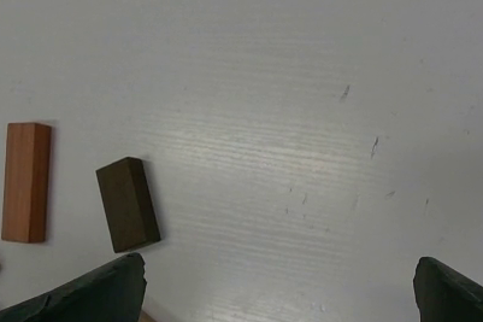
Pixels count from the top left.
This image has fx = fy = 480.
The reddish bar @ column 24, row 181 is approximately 3.2 cm in width.
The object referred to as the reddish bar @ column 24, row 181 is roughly 8.9 cm long.
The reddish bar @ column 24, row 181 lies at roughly 34.8 cm from the camera.
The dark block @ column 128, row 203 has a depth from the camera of 31.4 cm.
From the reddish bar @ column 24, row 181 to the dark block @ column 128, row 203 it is 9.7 cm.
